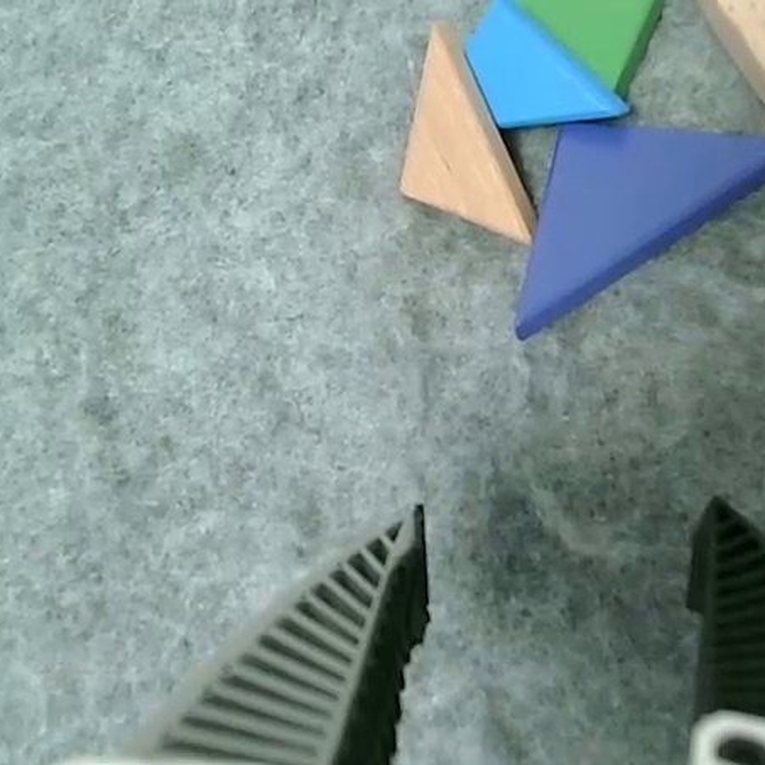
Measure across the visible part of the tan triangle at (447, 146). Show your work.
True span ≈ 1.9 cm
Opposite edges: (404, 165), (496, 126)
Span in the image = √((496 − 404)² + (165 − 126)²) = 100 px
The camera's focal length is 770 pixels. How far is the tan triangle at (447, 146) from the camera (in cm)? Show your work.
Distance = focal length × true span / span in the image = 770 × 1.9 / 100 = 14.6 cm
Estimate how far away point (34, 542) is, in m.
0.16
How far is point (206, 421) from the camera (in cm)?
15.4
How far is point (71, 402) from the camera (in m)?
0.16
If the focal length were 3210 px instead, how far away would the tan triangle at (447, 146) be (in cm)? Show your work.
Distance = focal length × true span / span in the image = 3210 × 1.9 / 100 = 61.0 cm
